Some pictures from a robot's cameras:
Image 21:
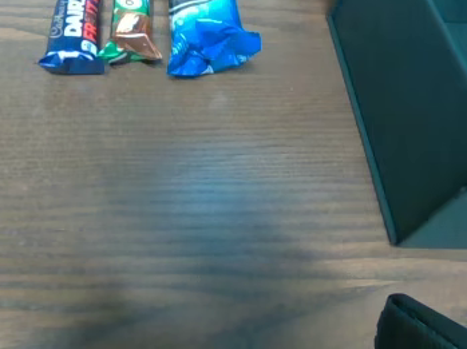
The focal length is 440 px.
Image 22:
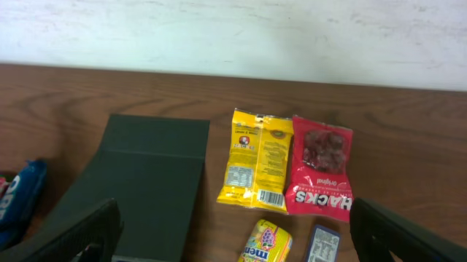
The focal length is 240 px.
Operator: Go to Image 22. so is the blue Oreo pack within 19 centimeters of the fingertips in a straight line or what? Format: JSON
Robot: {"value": false}
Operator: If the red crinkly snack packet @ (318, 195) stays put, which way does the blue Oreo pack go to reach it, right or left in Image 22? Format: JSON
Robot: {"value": "right"}
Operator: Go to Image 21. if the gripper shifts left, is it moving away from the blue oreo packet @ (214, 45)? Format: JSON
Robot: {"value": true}
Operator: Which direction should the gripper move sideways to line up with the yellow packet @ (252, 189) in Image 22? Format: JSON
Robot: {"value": "right"}
